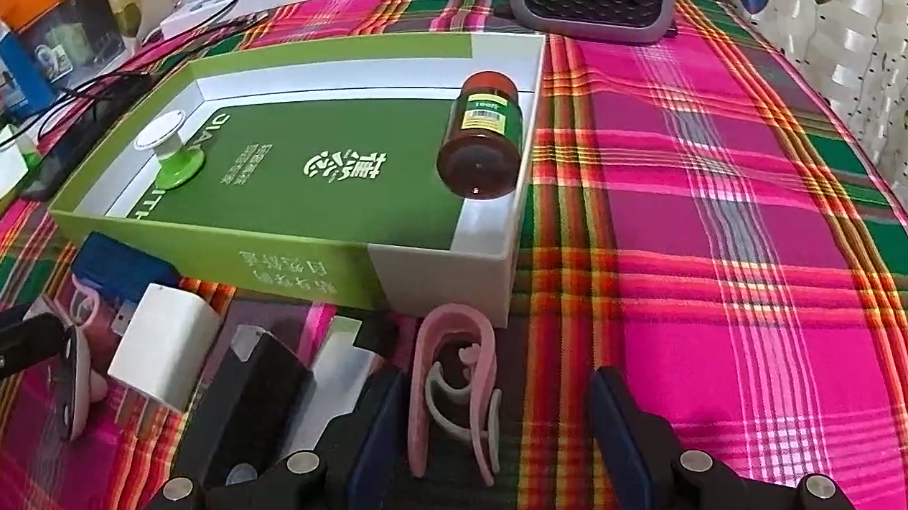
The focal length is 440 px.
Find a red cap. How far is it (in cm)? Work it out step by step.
Location: (489, 82)
Opposite edges: (466, 80), (517, 88)
Size in the image = √((517 - 466)² + (88 - 80)²) = 52 px
Real size ≈ 2.2 cm
Distance from the camera = focal length × real size / size in the image = 440 × 2.2 / 52 = 18.6 cm
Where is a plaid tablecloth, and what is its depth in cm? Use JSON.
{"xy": [749, 229], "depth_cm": 16.2}
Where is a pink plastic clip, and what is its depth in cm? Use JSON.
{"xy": [459, 394], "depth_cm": 12.0}
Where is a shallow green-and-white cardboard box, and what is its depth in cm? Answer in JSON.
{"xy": [441, 263], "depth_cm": 11.7}
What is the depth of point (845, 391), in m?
0.115
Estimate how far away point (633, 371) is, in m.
0.127
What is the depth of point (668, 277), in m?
0.149
